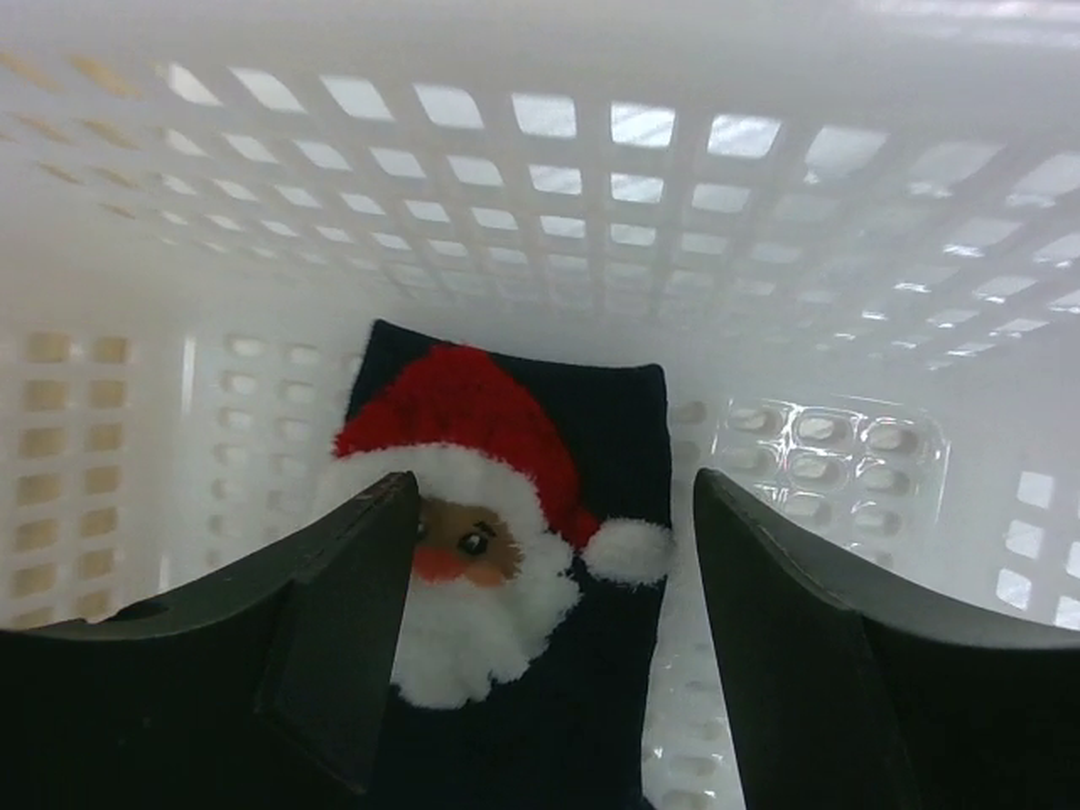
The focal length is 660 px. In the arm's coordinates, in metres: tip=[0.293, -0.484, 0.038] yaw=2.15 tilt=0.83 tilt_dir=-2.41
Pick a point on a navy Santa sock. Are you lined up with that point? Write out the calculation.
Navy Santa sock: at (490, 421)
Going straight down, the gripper lands at: (552, 490)
Offset right in the picture ≈ -0.013 m
Offset up in the picture ≈ 0.016 m
Picture right, in the arm's axes = (cos(yaw), sin(yaw)) = (cos(2.15), sin(2.15)) = (-0.547, 0.837)
Picture up, in the arm's axes = (-sin(yaw), cos(yaw)) = (-0.837, -0.547)
Move = offset right × picture right + offset up × picture up = -0.013 × (-0.547, 0.837) + 0.016 × (-0.837, -0.547) = (-0.006, -0.020) m
Goal = tip + move = (0.293, -0.484) + (-0.006, -0.020) = (0.287, -0.504) m
Distance to move = √((-0.006)² + (-0.020)²) = 0.021 m
Lined up (within 0.02 m)? 0.021 ≥ 0.02, so no
